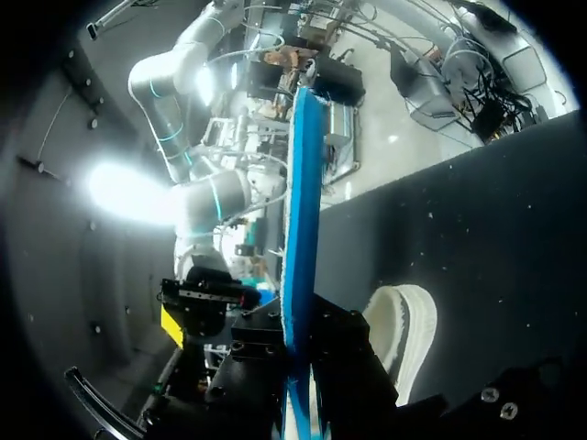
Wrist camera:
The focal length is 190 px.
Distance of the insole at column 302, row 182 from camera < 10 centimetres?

yes

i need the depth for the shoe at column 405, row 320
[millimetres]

~148 millimetres

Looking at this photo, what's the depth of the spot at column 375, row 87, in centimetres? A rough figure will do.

~140 centimetres

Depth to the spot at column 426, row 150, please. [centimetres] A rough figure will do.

~91 centimetres

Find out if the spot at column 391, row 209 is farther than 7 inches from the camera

yes

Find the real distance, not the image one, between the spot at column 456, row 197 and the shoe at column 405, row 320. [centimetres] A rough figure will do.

~13 centimetres

